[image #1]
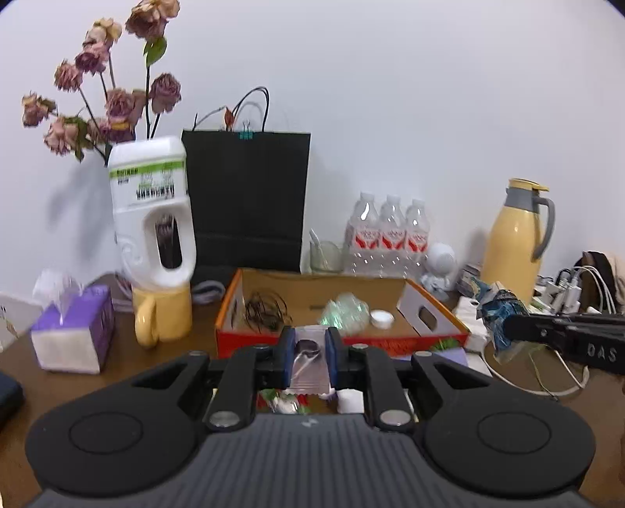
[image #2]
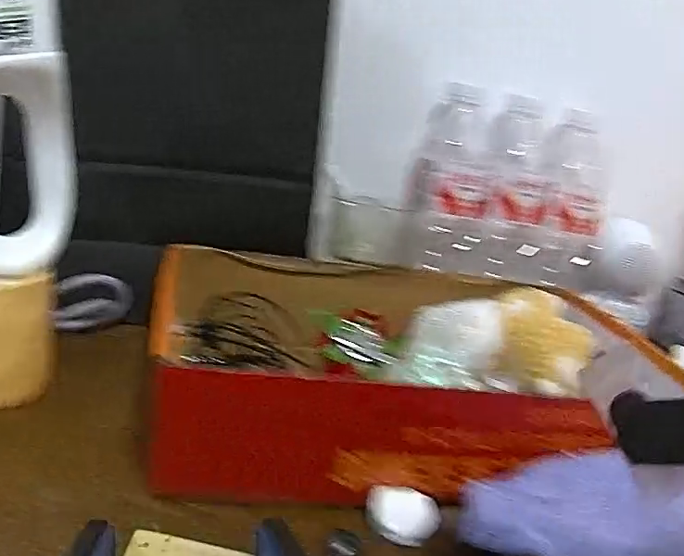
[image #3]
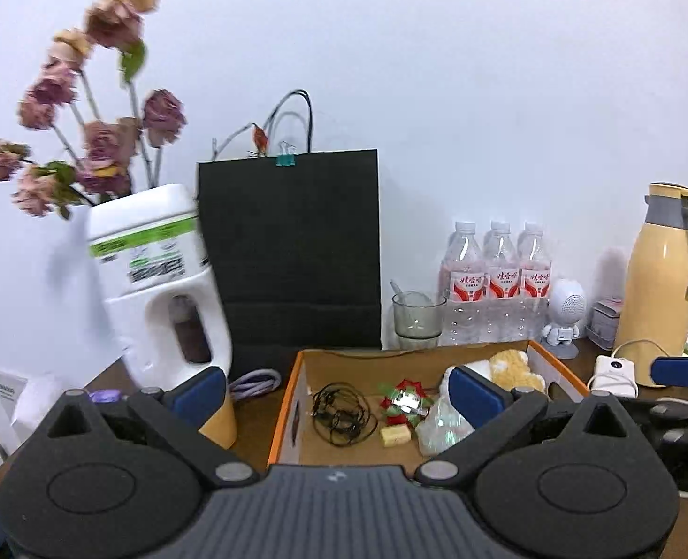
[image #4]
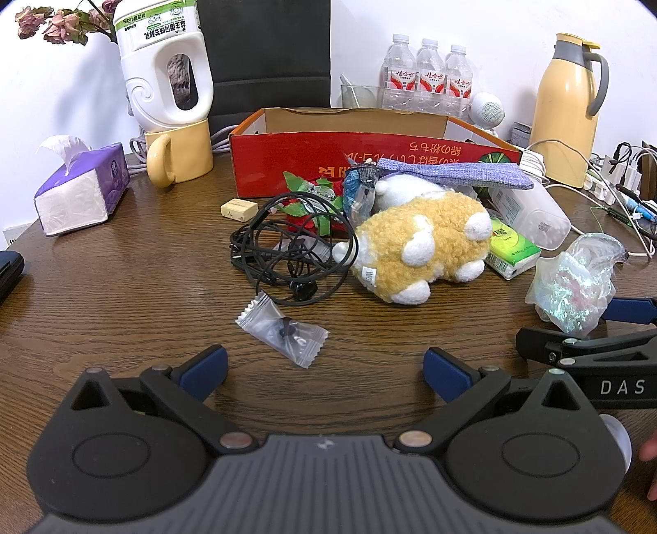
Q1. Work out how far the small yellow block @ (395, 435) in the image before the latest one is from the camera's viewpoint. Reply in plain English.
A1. The distance from the camera to the small yellow block @ (395, 435) in the image before the latest one is 361 mm.

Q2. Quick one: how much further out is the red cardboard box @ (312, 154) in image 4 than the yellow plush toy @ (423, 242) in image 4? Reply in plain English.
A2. With the yellow plush toy @ (423, 242) in image 4 set to zero depth, the red cardboard box @ (312, 154) in image 4 sits at 124 mm.

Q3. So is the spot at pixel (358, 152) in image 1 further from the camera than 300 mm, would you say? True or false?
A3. True

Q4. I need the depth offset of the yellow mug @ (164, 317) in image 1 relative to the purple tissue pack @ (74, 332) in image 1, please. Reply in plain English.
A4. The offset in depth of the yellow mug @ (164, 317) in image 1 relative to the purple tissue pack @ (74, 332) in image 1 is 120 mm.

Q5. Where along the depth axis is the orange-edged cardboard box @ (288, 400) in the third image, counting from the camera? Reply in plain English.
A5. The orange-edged cardboard box @ (288, 400) in the third image lies at roughly 334 mm from the camera.

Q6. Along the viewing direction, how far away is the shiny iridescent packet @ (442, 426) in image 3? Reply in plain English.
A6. In camera coordinates, the shiny iridescent packet @ (442, 426) in image 3 has a depth of 322 mm.

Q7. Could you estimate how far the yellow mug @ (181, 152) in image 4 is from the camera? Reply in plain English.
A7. The picture puts the yellow mug @ (181, 152) in image 4 at a depth of 344 mm.

